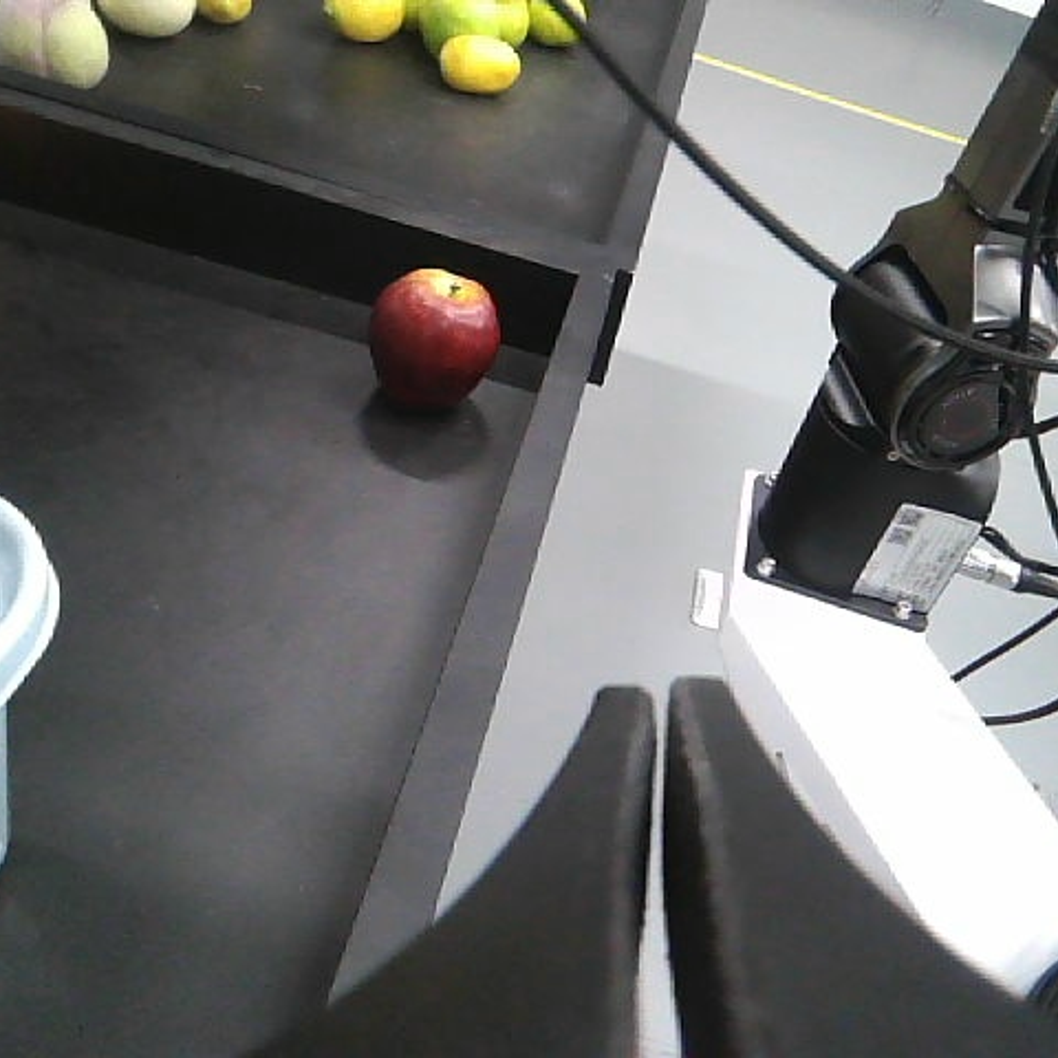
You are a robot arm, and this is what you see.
Query: With pixel columns counted from the left edge, is the black tray seen at [294, 560]'s column minus the centre column negative or positive?
Result: negative
Query: To reach the black tray seen at [294, 560] from the image centre, should the gripper move away from or towards the image's left edge?
Result: towards
